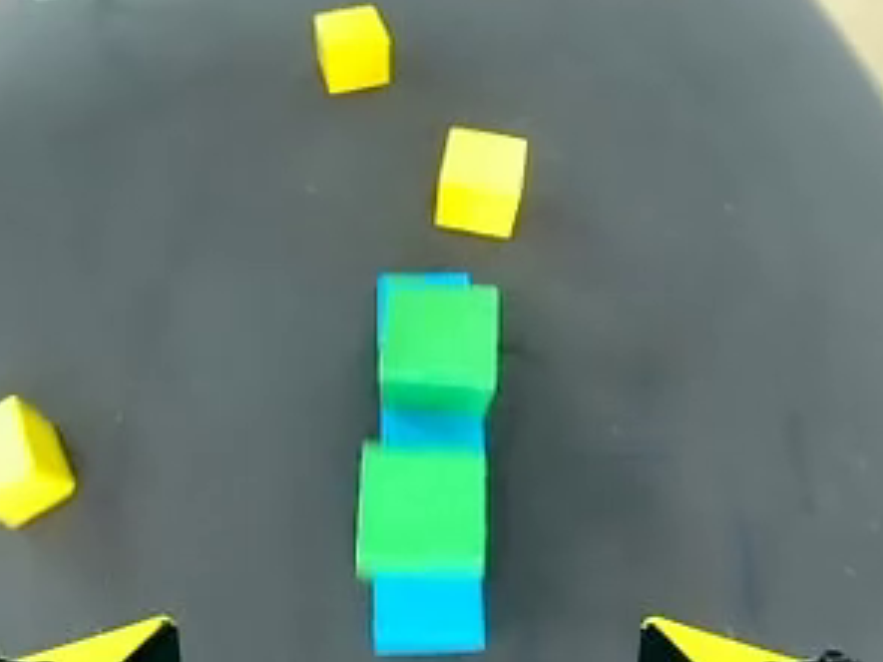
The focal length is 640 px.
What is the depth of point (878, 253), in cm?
26.4
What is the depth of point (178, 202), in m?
0.253
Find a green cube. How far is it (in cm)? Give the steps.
Position in the image: (423, 495)
Edges: (360, 510), (483, 510)
Size in the image = 483 - 360 = 123 px
Actual size ≈ 2.9 cm
Distance from the camera = focal length * actual size / size in the image = 640 * 2.9 / 123 = 15.1 cm
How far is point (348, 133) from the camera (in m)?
0.271
